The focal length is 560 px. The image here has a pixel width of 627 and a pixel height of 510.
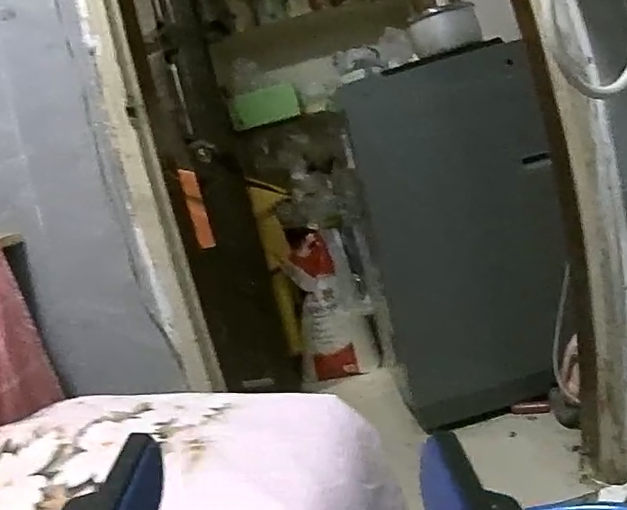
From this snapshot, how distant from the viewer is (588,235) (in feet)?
2.732

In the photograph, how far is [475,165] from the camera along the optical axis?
1151mm

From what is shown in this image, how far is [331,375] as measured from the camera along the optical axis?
176.1cm

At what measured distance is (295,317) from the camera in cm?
180.1

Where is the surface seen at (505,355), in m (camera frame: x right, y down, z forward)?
(0.451, 0.228, 1.226)

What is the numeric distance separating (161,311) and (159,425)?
42.7cm

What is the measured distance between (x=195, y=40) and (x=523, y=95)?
3.246 feet

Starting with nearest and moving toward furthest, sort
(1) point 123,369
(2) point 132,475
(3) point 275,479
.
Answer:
(2) point 132,475
(3) point 275,479
(1) point 123,369

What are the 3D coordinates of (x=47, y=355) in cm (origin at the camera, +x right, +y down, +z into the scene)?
(-45.7, 16.7, 86.1)

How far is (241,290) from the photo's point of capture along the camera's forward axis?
1.648m

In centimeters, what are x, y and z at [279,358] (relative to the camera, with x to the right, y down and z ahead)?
(-10.6, 32.3, 170.9)

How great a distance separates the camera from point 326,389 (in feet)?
5.589

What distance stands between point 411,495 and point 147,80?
0.969 metres

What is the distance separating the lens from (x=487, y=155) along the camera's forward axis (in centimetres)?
114.8

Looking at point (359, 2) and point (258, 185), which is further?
point (359, 2)

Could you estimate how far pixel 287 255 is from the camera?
1750mm

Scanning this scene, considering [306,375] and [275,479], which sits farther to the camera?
[306,375]

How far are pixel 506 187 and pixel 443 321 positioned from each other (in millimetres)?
330

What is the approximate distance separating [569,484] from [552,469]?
69mm

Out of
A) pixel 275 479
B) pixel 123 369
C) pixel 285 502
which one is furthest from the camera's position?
pixel 123 369

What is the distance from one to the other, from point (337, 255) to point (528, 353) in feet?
2.382

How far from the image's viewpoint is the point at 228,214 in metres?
1.628
